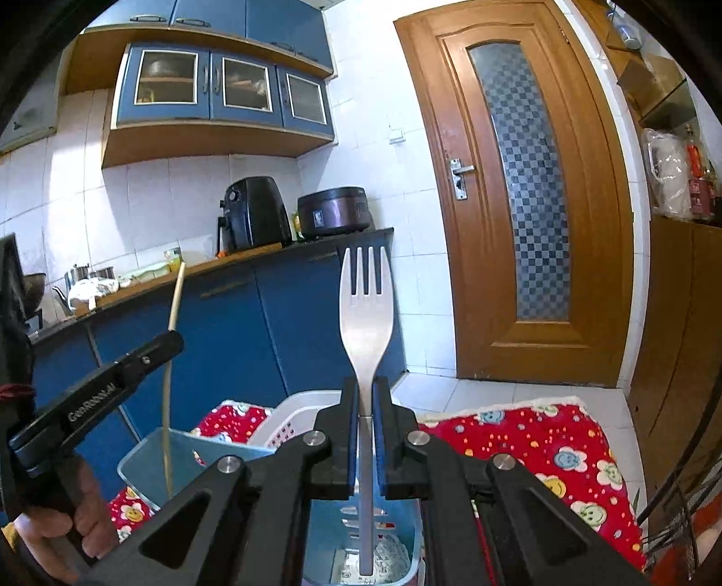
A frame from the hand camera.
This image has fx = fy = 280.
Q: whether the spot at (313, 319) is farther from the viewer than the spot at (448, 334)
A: no
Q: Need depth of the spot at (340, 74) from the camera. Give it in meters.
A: 1.187 metres
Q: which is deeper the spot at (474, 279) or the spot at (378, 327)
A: the spot at (474, 279)
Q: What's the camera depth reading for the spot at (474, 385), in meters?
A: 1.249 metres
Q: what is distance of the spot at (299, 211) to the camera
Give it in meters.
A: 1.208 metres
